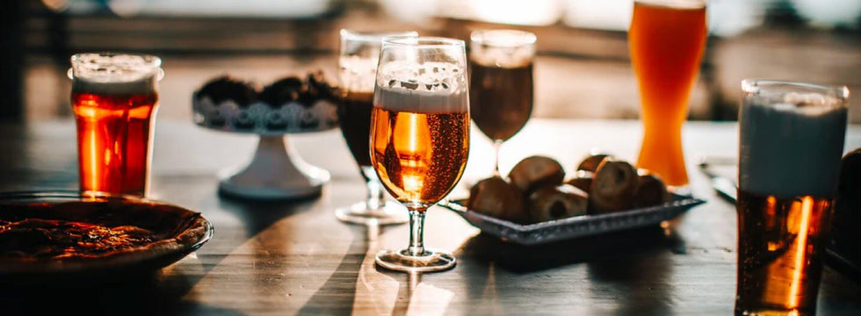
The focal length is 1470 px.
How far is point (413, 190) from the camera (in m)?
1.214
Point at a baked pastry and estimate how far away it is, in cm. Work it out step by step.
Location: (227, 91)
Opposite edges: (195, 92), (256, 94)
Span in the image = sqrt((256 - 195)**2 + (94 - 92)**2) = 61 px
Real span ~ 6.3 cm
Depth = focal length * real span / span in the image = 1470 * 6.3 / 61 = 151.8 cm
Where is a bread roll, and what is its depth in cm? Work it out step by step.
Location: (536, 173)
Opposite edges: (508, 176), (564, 170)
Span in the image = sqrt((564 - 508)**2 + (176 - 170)**2) = 56 px
Real span ~ 5.2 cm
Depth = focal length * real span / span in the image = 1470 * 5.2 / 56 = 136.5 cm
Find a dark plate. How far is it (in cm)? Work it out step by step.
Location: (575, 224)
Opposite edges: (443, 205), (701, 203)
Span in the image = sqrt((701 - 443)**2 + (205 - 203)**2) = 258 px
Real span ~ 22.7 cm
Depth = focal length * real span / span in the image = 1470 * 22.7 / 258 = 129.3 cm
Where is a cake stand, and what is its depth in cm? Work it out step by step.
Location: (271, 145)
Opposite edges: (192, 101), (328, 180)
Span in the image = sqrt((328 - 192)**2 + (180 - 101)**2) = 157 px
Real span ~ 15.9 cm
Depth = focal length * real span / span in the image = 1470 * 15.9 / 157 = 148.9 cm
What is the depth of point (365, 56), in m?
1.420
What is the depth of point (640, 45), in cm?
156.3
